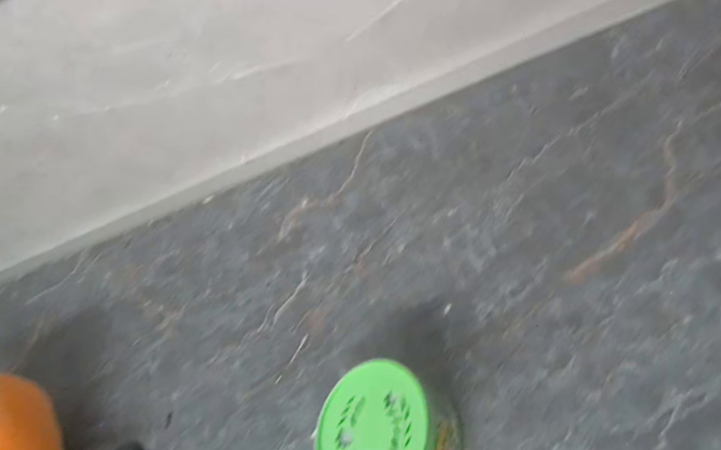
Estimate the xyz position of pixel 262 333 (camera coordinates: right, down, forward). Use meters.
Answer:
(-0.067, 0.070, 0.490)

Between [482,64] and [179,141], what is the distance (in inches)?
10.75

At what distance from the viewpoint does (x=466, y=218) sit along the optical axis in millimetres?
436

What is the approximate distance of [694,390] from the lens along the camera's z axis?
31.8 cm

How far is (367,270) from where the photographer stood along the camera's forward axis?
464 mm

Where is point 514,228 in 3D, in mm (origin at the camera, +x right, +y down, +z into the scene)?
(106, 1, 412)

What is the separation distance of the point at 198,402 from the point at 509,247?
0.817 feet

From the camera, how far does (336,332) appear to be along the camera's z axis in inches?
17.89

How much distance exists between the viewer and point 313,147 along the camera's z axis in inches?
21.55

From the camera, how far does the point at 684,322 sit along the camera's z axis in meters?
0.332

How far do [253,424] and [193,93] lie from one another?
0.794 feet

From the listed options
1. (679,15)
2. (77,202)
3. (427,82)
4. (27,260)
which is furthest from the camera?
(27,260)

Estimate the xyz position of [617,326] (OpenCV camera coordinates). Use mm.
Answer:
(151, 55, 351)

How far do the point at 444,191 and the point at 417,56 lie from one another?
11.2 centimetres

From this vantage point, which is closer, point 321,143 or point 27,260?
point 321,143

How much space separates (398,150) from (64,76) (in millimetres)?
260

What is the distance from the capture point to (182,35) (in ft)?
1.562

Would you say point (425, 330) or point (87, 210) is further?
point (87, 210)

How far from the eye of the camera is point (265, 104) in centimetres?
53.3

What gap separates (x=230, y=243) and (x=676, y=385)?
0.363 metres

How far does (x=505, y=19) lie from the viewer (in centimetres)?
45.8

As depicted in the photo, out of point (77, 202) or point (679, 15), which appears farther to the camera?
point (77, 202)

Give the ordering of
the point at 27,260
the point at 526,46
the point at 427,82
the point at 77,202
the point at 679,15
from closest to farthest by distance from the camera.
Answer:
the point at 679,15
the point at 526,46
the point at 427,82
the point at 77,202
the point at 27,260
